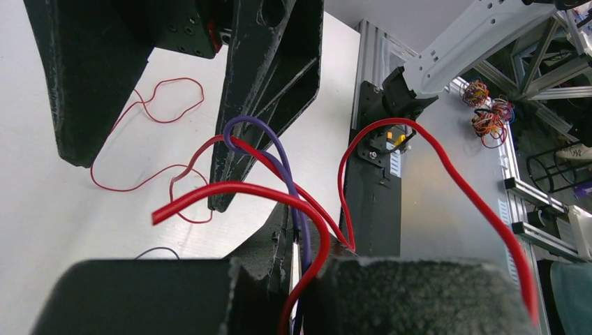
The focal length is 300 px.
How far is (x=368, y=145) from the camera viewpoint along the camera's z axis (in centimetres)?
59.2

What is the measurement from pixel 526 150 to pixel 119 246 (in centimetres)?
316.2

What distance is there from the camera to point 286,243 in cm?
9.2

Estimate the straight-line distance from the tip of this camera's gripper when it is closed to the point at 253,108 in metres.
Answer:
0.053

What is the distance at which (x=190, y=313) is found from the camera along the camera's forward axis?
3.0 centimetres

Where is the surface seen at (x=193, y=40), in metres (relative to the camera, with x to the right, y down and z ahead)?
(-0.057, -0.069, 0.161)

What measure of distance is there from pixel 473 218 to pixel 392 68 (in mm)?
401

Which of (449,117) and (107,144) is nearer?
(107,144)

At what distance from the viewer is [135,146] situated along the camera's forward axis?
392mm

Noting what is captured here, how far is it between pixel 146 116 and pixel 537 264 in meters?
0.931

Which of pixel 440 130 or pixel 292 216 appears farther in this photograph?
pixel 440 130

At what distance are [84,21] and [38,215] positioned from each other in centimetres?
29.4

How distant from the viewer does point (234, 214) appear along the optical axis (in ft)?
1.389

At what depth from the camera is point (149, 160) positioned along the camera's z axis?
0.394 metres

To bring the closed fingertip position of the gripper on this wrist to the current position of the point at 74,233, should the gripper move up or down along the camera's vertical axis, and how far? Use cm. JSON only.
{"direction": "down", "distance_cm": 5.1}

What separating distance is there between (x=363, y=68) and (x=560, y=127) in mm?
2980

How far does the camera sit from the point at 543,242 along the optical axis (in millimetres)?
752

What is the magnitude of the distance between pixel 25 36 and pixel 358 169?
0.518 metres

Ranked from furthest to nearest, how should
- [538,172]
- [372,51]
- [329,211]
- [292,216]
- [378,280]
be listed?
[538,172] → [372,51] → [329,211] → [292,216] → [378,280]

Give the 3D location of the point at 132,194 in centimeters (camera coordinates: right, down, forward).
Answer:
(-20.7, 3.0, 37.1)

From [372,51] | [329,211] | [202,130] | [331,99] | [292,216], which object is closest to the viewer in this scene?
[292,216]

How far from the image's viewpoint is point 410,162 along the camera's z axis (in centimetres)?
64.9

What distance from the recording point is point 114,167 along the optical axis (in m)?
0.371

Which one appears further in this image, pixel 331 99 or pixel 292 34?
pixel 331 99

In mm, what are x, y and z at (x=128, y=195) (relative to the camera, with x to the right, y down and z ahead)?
(-211, 32, 368)

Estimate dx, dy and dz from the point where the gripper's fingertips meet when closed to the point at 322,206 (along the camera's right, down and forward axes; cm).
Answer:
(3.8, 4.1, 34.9)

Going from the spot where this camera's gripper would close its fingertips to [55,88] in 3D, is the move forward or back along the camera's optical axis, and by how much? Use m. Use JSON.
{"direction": "back", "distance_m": 0.027}
